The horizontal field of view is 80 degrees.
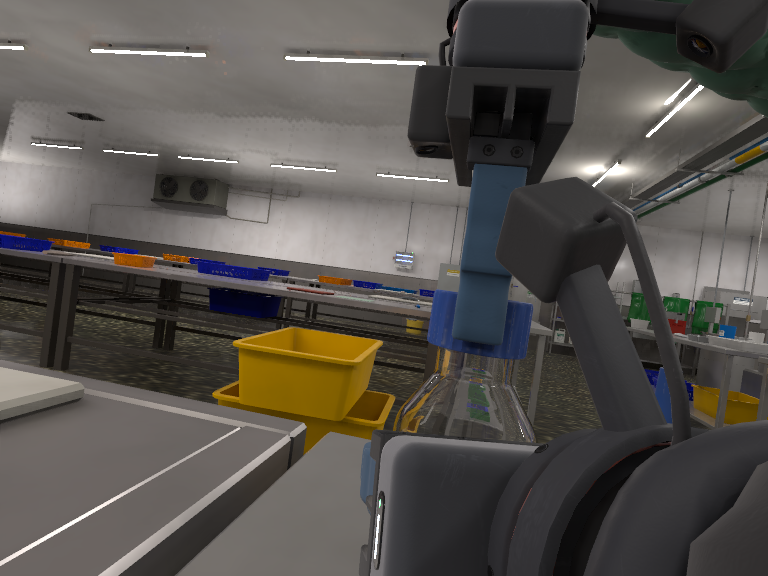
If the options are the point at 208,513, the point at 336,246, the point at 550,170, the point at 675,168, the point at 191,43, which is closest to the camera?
the point at 208,513

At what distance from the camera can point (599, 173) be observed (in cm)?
606.3

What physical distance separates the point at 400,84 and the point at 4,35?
3.76m

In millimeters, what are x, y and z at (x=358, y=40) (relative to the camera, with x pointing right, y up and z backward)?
(-196, 1901, -3506)

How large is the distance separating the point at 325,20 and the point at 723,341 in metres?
3.98

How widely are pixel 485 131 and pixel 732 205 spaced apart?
8.39m

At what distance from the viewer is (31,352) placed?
3874mm

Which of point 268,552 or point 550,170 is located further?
point 550,170

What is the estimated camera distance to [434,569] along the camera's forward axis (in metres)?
0.11

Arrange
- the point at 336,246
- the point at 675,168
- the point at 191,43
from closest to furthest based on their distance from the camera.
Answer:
the point at 191,43 → the point at 675,168 → the point at 336,246

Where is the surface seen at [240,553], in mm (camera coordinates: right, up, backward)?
(-77, -142, -244)

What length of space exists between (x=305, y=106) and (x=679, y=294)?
26.136 feet

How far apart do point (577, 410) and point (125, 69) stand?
5747 millimetres

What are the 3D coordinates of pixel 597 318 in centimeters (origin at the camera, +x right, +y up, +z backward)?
(5.1, -0.7, -10.8)

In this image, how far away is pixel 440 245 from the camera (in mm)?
9946

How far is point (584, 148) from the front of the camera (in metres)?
5.19

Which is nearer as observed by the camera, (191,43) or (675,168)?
(191,43)

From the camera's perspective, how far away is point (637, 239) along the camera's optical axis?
9.5 centimetres

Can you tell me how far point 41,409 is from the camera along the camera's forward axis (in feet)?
1.30

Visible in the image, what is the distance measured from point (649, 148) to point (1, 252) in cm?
612.6

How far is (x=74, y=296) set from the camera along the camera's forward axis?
11.428 ft

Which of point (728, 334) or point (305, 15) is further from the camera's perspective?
point (728, 334)

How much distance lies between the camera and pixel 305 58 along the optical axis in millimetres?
3776
